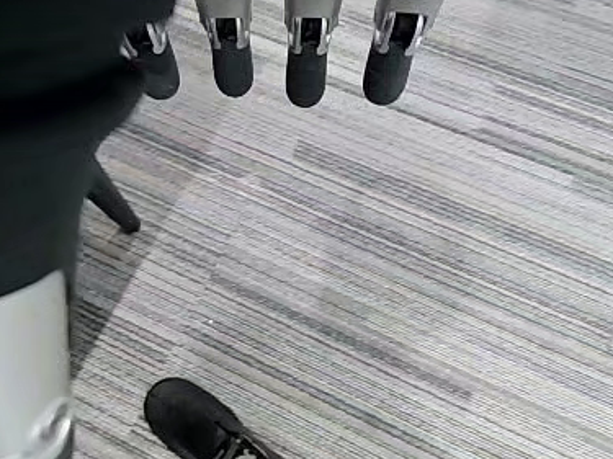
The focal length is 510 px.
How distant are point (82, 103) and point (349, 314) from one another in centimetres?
56.6

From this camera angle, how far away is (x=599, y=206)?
0.676 meters

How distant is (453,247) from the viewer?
2.120 feet

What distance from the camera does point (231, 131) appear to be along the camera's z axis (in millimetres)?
686

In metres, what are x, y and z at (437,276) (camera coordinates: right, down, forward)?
(0.156, 0.056, 0.632)

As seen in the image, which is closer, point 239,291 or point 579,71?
point 239,291

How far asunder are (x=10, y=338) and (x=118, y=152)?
0.643 metres

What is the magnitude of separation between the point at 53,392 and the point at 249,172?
23.42 inches

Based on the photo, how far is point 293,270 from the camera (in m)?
0.623

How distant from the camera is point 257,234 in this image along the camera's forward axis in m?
0.637

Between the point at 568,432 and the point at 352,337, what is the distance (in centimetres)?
24.5

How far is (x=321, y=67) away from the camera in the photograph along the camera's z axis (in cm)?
19.0

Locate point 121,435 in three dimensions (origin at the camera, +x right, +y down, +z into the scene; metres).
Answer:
(-0.199, 0.221, 0.548)

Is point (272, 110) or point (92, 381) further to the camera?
point (272, 110)

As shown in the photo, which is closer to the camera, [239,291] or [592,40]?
[239,291]

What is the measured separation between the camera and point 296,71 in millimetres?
189

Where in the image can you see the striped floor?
(505,286)

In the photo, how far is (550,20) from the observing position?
0.779 m
